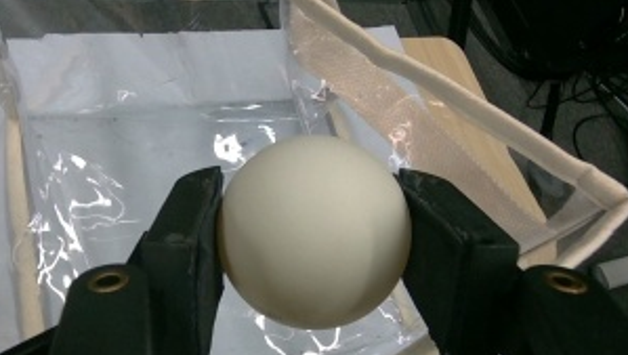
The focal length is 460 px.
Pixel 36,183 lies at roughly 279 millimetres from the camera.
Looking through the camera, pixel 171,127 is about 332 millimetres away.
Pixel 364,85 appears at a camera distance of 240 millimetres.
